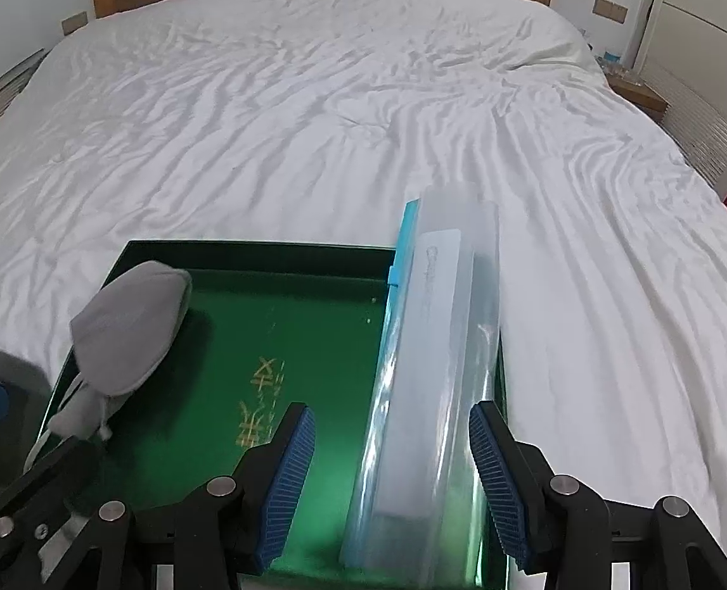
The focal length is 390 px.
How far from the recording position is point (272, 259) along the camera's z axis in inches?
11.16

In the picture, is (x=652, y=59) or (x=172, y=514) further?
(x=652, y=59)

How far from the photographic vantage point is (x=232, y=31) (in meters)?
0.797

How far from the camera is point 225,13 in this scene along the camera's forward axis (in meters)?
0.808

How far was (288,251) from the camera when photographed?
0.917 ft

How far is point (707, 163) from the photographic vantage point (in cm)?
84.6

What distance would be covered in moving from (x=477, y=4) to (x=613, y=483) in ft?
3.343

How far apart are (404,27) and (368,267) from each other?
0.788 m

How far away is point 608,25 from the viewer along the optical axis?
1018 mm

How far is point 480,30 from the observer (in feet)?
2.398

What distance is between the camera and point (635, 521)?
0.178 ft

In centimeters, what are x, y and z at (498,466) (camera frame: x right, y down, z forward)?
(3.0, 3.9, 7.9)

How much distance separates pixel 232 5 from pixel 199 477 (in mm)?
1134

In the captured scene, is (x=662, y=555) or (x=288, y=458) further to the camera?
(x=288, y=458)

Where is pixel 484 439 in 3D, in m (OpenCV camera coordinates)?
(0.031, 0.038, 0.093)

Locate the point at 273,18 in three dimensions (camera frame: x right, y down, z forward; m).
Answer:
(-0.246, -0.714, 0.801)

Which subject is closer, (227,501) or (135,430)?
(227,501)

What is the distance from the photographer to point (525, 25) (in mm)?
721

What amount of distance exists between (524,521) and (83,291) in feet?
1.170

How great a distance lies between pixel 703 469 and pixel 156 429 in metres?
0.374

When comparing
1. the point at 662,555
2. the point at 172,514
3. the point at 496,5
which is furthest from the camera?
the point at 496,5

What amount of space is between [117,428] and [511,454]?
239mm

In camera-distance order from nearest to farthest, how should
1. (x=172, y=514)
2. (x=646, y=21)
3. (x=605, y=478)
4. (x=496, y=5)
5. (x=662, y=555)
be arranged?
(x=662, y=555)
(x=172, y=514)
(x=605, y=478)
(x=496, y=5)
(x=646, y=21)
